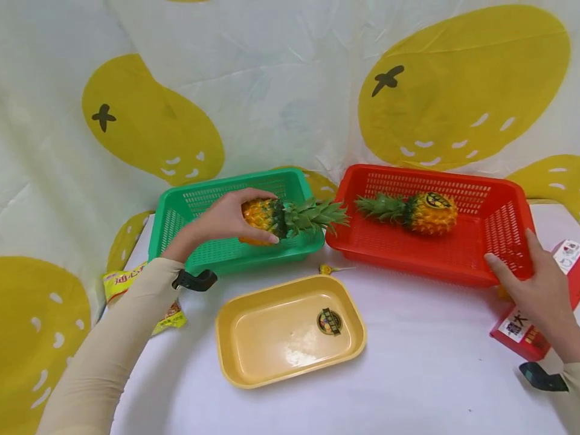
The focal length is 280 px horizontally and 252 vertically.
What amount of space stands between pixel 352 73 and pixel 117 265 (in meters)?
0.686

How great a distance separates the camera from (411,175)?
0.657m

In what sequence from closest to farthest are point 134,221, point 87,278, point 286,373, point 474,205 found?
1. point 286,373
2. point 87,278
3. point 474,205
4. point 134,221

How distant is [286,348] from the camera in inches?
19.98

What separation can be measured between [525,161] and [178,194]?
77.6 centimetres

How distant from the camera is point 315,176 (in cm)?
70.5

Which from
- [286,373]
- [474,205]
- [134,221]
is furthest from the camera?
[134,221]

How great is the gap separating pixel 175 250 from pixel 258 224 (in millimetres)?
139

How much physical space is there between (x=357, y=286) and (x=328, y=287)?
0.058 meters

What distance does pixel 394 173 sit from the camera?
0.664 m

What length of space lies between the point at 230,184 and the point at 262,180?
0.265 feet

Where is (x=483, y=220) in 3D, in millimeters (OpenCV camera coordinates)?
(420, 8, 629)

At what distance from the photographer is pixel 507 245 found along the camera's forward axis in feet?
1.767

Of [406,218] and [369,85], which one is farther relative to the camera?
[406,218]

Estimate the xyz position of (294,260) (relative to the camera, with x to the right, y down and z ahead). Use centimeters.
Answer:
(1.0, 10.4, 62.4)

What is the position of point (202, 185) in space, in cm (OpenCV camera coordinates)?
(-21.4, -8.8, 68.3)

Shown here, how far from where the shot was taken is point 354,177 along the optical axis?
0.670m

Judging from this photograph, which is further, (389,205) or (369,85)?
(389,205)

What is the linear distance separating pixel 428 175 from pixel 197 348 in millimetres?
632

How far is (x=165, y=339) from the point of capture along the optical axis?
1.817ft

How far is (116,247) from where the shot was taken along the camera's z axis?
2.192ft

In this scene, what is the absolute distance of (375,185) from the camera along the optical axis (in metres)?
0.684
